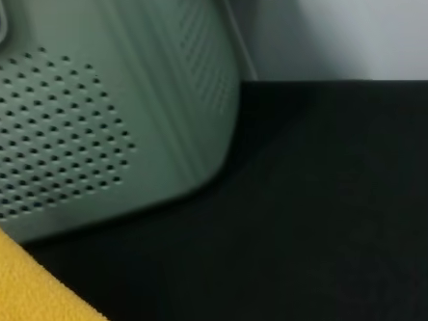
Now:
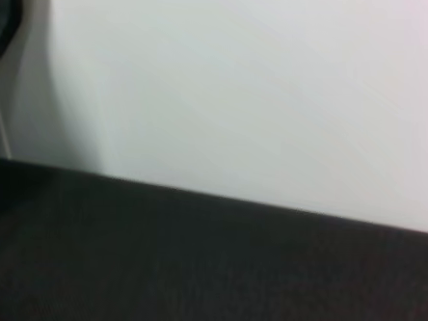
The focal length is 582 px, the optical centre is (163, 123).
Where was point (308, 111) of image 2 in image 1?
out of view
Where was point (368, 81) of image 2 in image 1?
out of view
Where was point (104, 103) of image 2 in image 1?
[355, 9]
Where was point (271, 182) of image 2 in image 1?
out of view
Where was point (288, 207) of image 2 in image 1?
out of view
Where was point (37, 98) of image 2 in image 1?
[282, 20]
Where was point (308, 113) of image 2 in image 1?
out of view
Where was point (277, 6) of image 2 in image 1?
out of view
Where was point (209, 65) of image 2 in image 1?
out of view
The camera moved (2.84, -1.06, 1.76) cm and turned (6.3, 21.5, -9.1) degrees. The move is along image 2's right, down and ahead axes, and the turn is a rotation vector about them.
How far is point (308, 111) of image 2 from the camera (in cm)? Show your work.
In image 1: out of view, so can't triangulate
Depth by eye ~ 42.9 cm
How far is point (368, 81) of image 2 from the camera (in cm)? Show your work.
In image 1: out of view, so can't triangulate
Depth by eye ~ 40.0 cm
